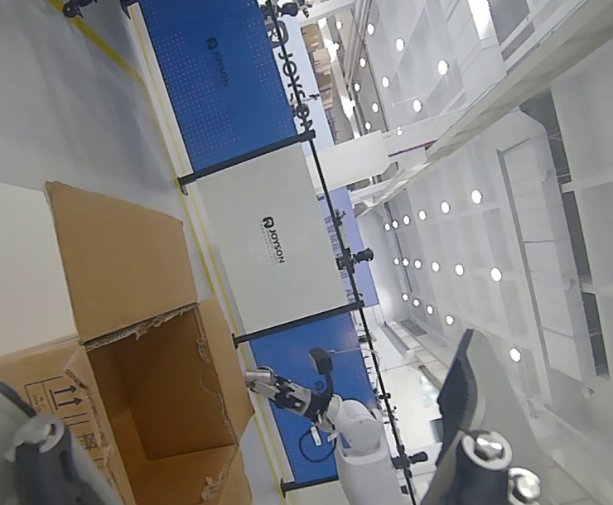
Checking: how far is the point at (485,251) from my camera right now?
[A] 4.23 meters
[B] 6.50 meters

B

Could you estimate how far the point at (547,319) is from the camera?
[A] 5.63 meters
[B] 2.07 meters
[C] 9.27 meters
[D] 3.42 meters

A

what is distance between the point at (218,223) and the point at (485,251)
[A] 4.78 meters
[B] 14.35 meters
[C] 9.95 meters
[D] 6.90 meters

A

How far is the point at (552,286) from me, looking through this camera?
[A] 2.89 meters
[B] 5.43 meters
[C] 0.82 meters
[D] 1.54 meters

B

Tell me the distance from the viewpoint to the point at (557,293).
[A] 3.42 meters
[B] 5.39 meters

B

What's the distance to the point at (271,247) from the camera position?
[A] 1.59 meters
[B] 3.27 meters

B

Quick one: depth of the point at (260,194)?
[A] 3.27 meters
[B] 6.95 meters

A

